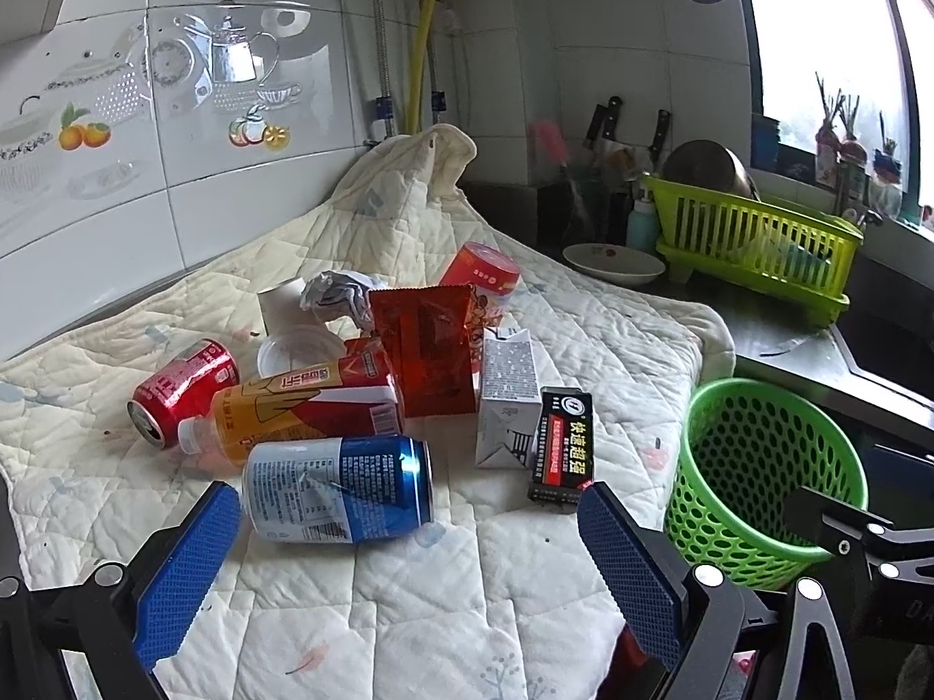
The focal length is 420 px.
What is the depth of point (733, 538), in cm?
26.9
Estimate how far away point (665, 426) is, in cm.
32.1
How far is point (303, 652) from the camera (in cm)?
18.8
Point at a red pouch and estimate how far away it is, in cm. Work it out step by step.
Position in the image: (423, 331)
Edge pixels: (422, 289), (429, 415)
Span in the image = √((429 − 422)² + (415 − 289)²) = 126 px
Physical span ≈ 10.7 cm
Depth = focal length × physical span / span in the image = 420 × 10.7 / 126 = 35.7 cm
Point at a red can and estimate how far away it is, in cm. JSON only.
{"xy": [176, 392], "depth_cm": 33.1}
